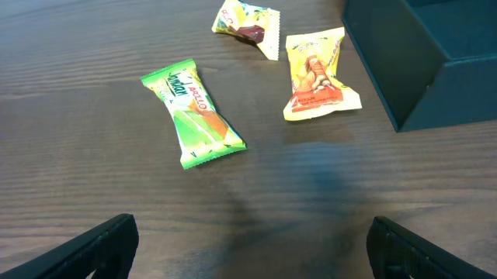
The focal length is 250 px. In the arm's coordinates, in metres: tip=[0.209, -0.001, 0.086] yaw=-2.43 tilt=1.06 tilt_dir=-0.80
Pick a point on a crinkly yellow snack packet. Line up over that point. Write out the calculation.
Crinkly yellow snack packet: at (321, 97)
Spot straight below the gripper: (264, 267)
Error right in the image ~ 0.055 m
Error up in the image ~ 0.127 m
Image right, in the arm's axes = (cos(yaw), sin(yaw)) = (cos(-2.43), sin(-2.43)) = (-0.757, -0.653)
Image up, in the arm's axes = (-sin(yaw), cos(yaw)) = (0.653, -0.757)
Move = error right * image right + error up * image up = 0.055 * (-0.757, -0.653) + 0.127 * (0.653, -0.757) = (0.041, -0.132) m
New position = tip + move = (0.209, -0.001) + (0.041, -0.132) = (0.250, -0.133) m
Distance to move = sqrt(0.041**2 + (-0.132)**2) = 0.138 m
Lined up before moving (within 0.02 m)? 0.138 >= 0.02, so no
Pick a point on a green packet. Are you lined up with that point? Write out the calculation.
Green packet: at (210, 139)
Spot straight below the gripper: (264, 267)
Error right in the image ~ -0.042 m
Error up in the image ~ 0.094 m
Image right, in the arm's axes = (cos(yaw), sin(yaw)) = (cos(-2.43), sin(-2.43)) = (-0.757, -0.653)
Image up, in the arm's axes = (-sin(yaw), cos(yaw)) = (0.653, -0.757)
Move = error right * image right + error up * image up = -0.042 * (-0.757, -0.653) + 0.094 * (0.653, -0.757) = (0.093, -0.044) m
New position = tip + move = (0.209, -0.001) + (0.093, -0.044) = (0.302, -0.045) m
Distance to move = sqrt(0.093**2 + (-0.044)**2) = 0.103 m
Lined up (within 0.02 m)? 0.103 >= 0.02, so no
